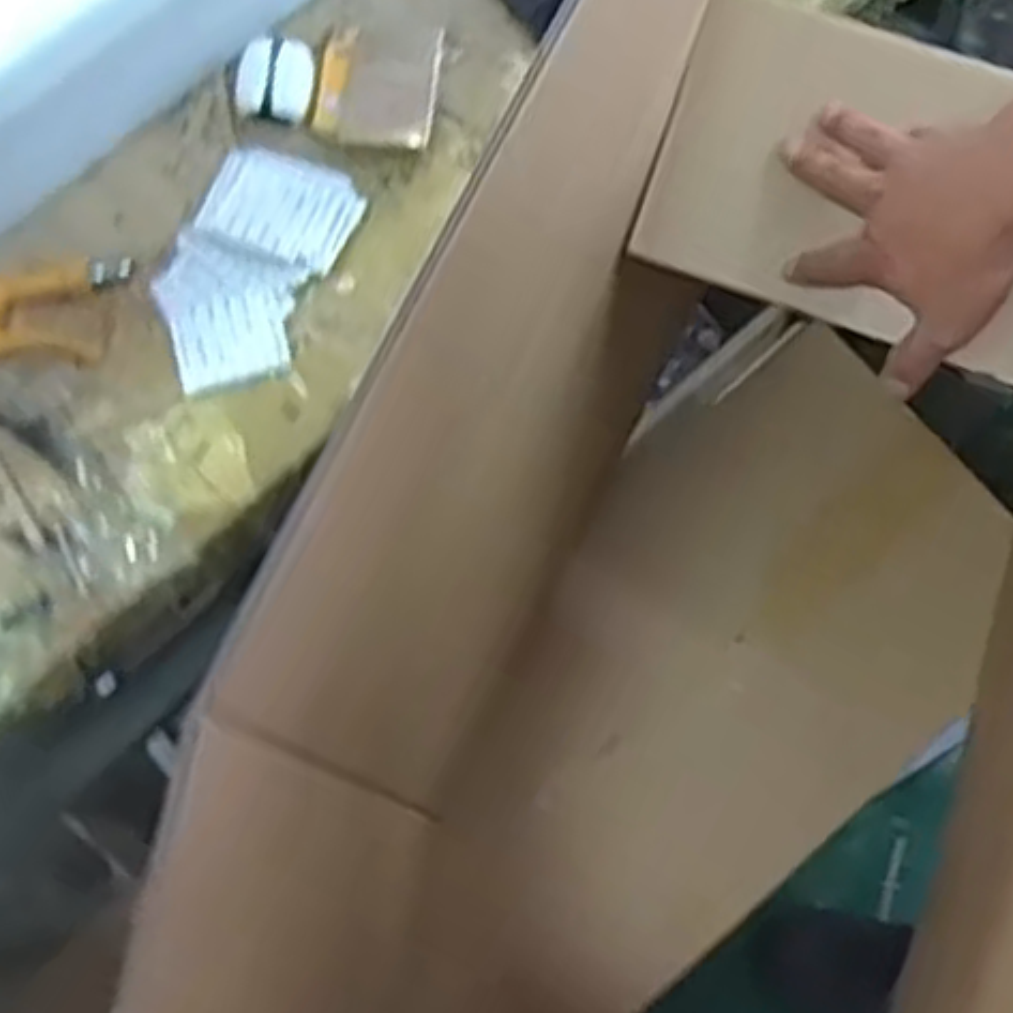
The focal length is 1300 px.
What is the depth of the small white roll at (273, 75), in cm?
85.8
